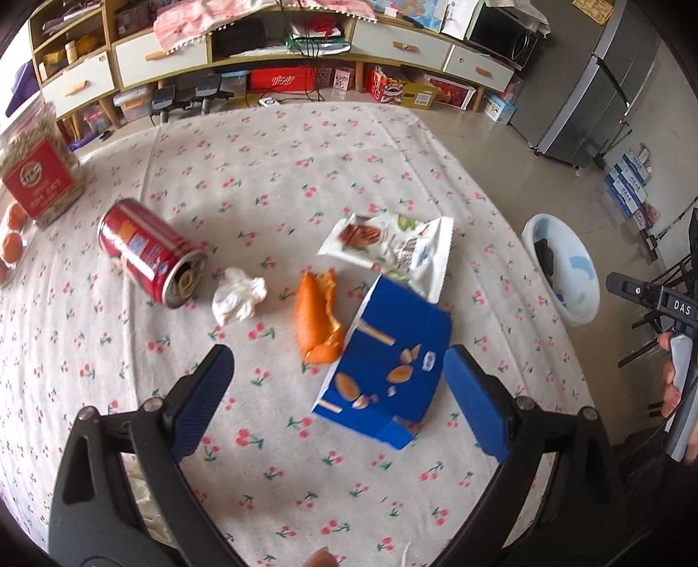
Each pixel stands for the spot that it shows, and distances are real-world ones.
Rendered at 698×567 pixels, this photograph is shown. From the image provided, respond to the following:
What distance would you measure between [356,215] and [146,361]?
20.3 centimetres

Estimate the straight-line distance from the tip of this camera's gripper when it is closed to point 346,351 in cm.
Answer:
2.9

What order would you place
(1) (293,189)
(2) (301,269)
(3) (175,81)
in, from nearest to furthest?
1. (2) (301,269)
2. (1) (293,189)
3. (3) (175,81)

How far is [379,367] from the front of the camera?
15.7cm

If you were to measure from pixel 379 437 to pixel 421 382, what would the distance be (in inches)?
1.79

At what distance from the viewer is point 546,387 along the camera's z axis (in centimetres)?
18.2

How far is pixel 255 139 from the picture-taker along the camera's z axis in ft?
0.888

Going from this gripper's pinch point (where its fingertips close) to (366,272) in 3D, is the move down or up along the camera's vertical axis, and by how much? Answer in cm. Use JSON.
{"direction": "up", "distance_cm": 3.6}

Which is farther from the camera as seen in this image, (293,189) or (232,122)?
(232,122)

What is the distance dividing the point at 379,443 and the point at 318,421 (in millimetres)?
44

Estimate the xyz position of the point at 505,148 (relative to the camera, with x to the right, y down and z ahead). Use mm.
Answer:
(862, -648, 1066)

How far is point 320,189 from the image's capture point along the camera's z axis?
247mm

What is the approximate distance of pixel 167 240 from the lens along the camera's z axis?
146 millimetres

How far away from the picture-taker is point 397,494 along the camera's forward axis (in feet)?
0.438

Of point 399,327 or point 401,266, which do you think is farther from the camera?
point 401,266

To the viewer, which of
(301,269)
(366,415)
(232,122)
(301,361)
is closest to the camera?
(366,415)

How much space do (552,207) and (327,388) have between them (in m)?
1.310

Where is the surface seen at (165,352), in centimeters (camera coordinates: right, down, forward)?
(-12.2, 5.5, 15.6)

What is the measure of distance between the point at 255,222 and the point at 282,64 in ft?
3.371

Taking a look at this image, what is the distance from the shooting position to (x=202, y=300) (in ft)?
0.593

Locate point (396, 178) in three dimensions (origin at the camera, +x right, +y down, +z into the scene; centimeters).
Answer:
(6.3, -10.3, 27.2)

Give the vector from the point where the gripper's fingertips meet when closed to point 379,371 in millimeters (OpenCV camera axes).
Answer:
(26, 25, 26)

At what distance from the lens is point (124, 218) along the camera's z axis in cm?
14.2

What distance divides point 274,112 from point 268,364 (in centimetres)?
30.7

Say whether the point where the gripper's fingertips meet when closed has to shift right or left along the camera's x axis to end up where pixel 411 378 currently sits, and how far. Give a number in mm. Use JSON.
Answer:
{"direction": "right", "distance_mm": 47}

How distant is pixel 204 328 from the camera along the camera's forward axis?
0.171 m

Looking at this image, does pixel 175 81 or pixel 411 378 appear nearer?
pixel 411 378
